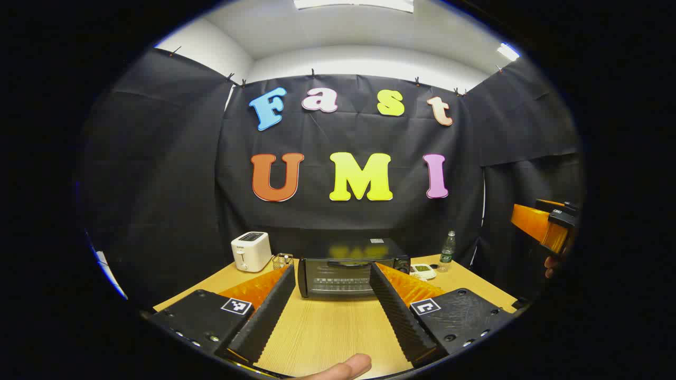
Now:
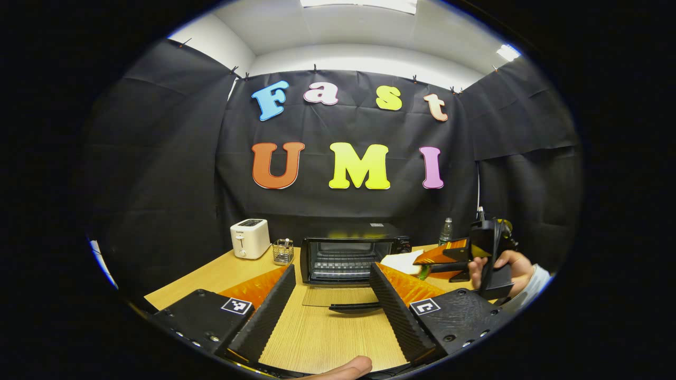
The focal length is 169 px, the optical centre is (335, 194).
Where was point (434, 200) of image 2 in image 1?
[438, 209]
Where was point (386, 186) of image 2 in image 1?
[389, 196]
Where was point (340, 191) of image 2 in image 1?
[341, 203]
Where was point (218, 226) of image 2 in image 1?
[221, 239]
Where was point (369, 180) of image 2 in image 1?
[371, 191]
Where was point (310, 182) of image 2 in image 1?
[311, 194]
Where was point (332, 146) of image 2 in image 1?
[333, 157]
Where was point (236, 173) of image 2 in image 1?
[237, 185]
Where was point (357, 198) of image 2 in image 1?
[358, 209]
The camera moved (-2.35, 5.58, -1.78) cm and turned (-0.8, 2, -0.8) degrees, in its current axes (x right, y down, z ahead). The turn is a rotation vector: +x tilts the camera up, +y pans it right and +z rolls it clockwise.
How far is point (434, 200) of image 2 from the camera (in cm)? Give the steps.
In image 1: (438, 209)
Lens distortion: too large to triangulate
Depth ≈ 84.9 cm
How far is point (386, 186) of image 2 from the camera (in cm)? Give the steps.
In image 1: (389, 196)
Lens distortion: small
With the camera's turn undone = (389, 196) rotated by (0.8, -2, 0.8) degrees = (383, 194)
Parallax in y = 194 - 186 = 8 px, too small to triangulate
Depth ≈ 85.0 cm
